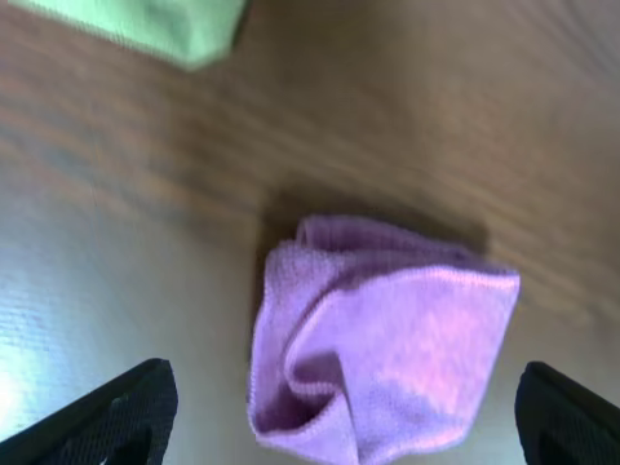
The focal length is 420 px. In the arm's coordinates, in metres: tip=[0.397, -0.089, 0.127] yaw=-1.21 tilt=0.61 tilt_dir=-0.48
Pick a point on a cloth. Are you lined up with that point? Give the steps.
Cloth: pixel (388, 304)
Spot straight below the gripper: (217, 282)
Error right in the picture ≈ 0.076 m
Error up in the picture ≈ -0.009 m
Picture right, in the arm's axes = (cos(yaw), sin(yaw)) = (cos(-1.21), sin(-1.21)) = (0.353, -0.936)
Picture up, in the arm's axes = (-sin(yaw), cos(yaw)) = (0.936, 0.353)
Move = error right × picture right + error up × picture up = 0.076 × (0.353, -0.936) + (-0.009) × (0.936, 0.353) = (0.018, -0.074) m
Target = tip + move = (0.397, -0.089) + (0.018, -0.074) = (0.415, -0.163) m
Distance to move = √(0.018² + (-0.074)²) = 0.076 m
Lined up (within 0.02 m)? 0.076 ≥ 0.02, so no
